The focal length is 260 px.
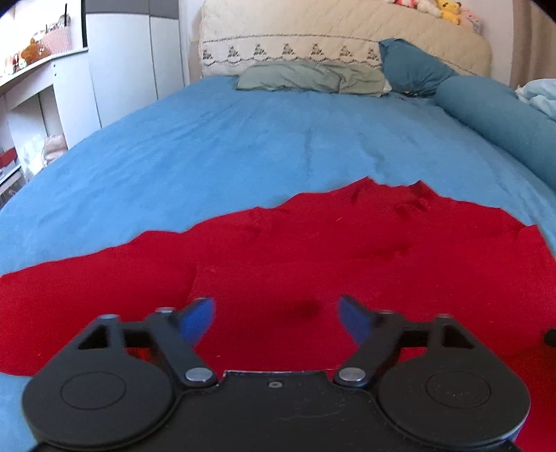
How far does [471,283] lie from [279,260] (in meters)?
0.171

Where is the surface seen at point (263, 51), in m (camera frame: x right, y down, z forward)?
(-0.068, -1.054, 1.160)

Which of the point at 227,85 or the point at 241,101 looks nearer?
the point at 241,101

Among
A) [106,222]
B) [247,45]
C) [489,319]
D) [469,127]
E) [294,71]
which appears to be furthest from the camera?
[247,45]

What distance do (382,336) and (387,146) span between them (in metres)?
0.433

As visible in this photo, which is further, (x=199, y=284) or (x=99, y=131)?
(x=99, y=131)

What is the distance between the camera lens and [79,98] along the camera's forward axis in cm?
59.3

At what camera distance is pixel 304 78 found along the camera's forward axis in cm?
88.9

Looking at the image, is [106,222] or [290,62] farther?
[290,62]

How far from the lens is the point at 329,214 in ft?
0.821

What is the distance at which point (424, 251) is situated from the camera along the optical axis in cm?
20.8

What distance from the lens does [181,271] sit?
7.67 inches

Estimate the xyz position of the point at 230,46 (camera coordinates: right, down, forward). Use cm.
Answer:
(-25.6, -112.0, 116.0)

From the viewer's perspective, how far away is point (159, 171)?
13.36 inches

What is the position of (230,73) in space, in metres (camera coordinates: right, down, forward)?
(-0.257, -0.960, 1.240)

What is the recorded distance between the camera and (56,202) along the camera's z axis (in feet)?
0.931

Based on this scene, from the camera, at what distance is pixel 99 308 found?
164 millimetres

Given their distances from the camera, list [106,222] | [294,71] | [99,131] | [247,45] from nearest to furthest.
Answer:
1. [106,222]
2. [99,131]
3. [294,71]
4. [247,45]

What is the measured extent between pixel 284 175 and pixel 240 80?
863 millimetres

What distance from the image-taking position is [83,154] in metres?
0.407

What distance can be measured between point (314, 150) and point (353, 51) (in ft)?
3.876

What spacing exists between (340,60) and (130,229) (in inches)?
55.35

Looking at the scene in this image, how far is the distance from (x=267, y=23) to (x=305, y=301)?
1.544 m
